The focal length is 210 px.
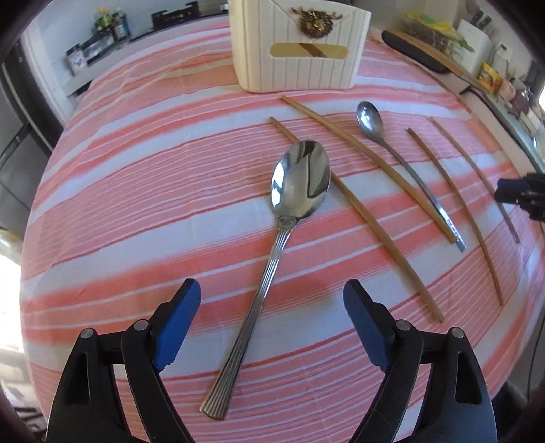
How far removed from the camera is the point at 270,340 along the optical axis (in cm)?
11.1

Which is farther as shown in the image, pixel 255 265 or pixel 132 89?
pixel 132 89

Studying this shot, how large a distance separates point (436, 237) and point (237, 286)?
0.163 meters

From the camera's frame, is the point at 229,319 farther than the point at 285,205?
No

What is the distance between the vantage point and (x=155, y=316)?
76 mm

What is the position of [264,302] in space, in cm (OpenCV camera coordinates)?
(-0.4, 4.6, 12.1)

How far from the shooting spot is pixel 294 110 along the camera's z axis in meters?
0.201

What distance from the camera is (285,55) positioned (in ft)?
0.577

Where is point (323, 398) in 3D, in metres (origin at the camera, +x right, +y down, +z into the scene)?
(0.032, 0.104, 0.092)

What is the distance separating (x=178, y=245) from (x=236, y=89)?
206 mm

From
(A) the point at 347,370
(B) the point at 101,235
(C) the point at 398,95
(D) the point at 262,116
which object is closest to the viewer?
(A) the point at 347,370

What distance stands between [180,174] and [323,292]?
5.64 inches

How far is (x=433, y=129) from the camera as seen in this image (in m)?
0.207

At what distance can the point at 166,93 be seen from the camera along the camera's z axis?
22.6cm

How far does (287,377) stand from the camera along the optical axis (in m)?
0.100

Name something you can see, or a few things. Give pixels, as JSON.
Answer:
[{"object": "white counter", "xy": [102, 64]}]

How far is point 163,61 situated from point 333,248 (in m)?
0.483

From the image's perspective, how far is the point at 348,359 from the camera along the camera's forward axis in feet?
0.338
